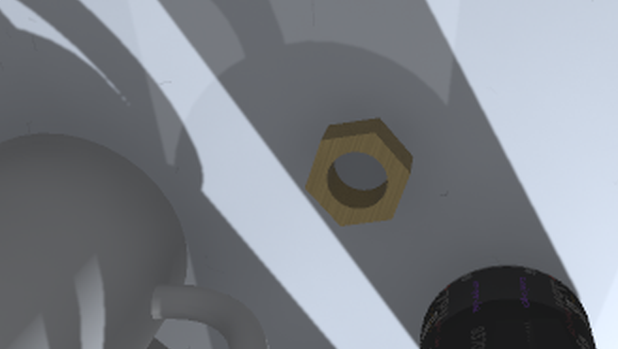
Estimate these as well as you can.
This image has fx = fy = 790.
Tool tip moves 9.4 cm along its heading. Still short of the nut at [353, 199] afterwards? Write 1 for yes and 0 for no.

1

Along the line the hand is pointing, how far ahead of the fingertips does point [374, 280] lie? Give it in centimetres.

~12.7 cm

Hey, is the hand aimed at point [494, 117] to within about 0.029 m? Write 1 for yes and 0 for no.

1

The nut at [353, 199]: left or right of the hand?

Left

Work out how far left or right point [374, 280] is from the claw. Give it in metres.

Left by 0.029 m

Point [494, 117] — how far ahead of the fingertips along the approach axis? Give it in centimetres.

~12.7 cm

